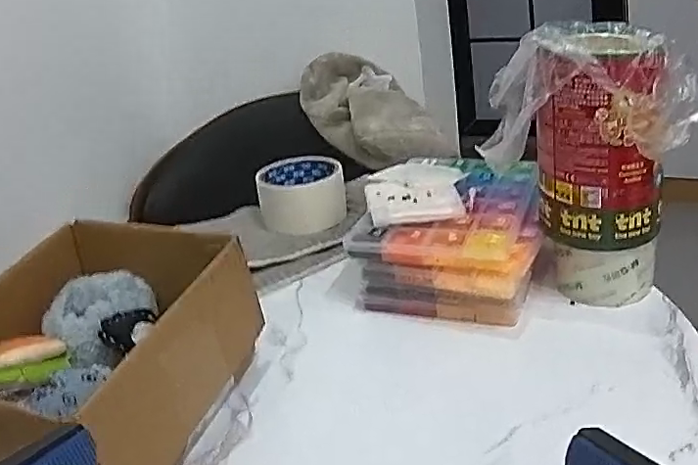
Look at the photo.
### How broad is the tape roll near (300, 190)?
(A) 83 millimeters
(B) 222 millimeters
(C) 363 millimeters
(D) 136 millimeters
(A)

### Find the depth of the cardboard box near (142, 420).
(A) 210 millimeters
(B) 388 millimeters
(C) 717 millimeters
(B)

